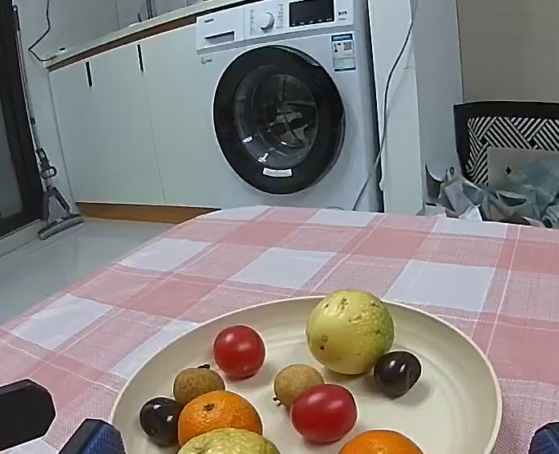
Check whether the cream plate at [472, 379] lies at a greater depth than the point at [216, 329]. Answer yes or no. No.
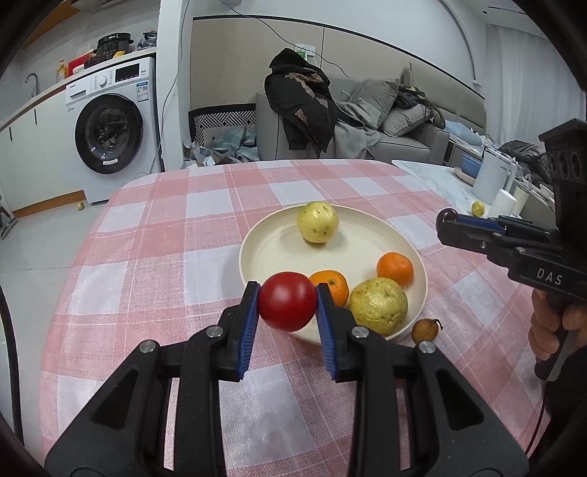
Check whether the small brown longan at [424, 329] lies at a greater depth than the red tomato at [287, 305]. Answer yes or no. Yes.
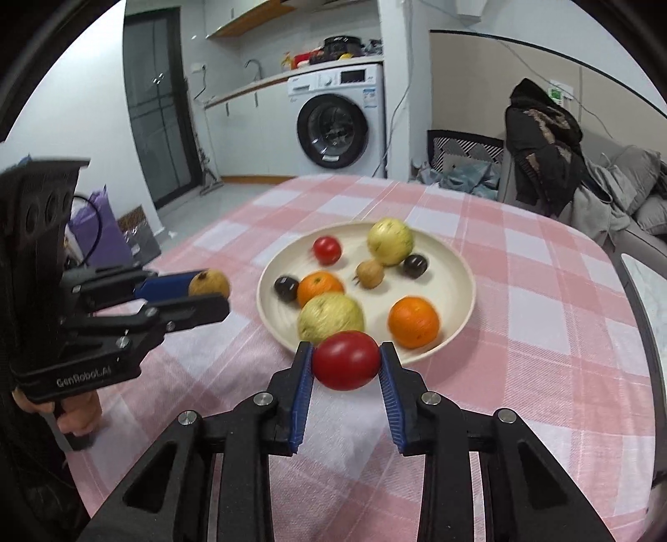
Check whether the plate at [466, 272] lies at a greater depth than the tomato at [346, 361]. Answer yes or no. Yes.
